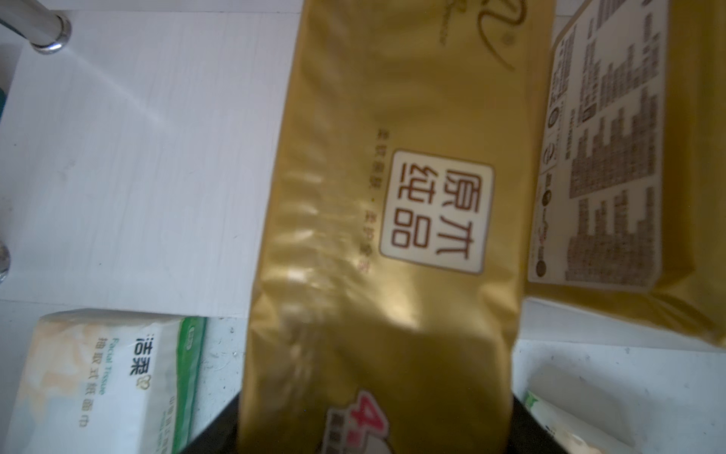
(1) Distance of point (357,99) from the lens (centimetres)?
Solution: 6.0 cm
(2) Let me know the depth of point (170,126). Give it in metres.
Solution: 0.178 m
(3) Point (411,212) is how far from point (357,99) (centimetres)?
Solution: 2.8 cm
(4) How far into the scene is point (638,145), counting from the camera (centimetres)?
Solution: 8.3 cm
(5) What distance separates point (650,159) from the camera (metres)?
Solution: 0.080 m
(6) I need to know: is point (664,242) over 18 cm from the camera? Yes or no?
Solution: No
